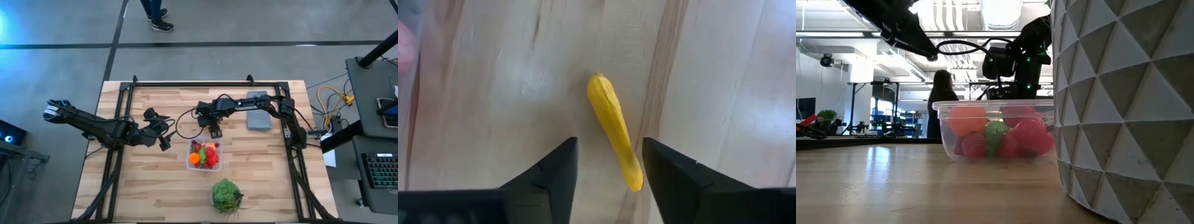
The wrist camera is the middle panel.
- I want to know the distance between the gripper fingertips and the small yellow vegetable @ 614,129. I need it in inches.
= 0.4
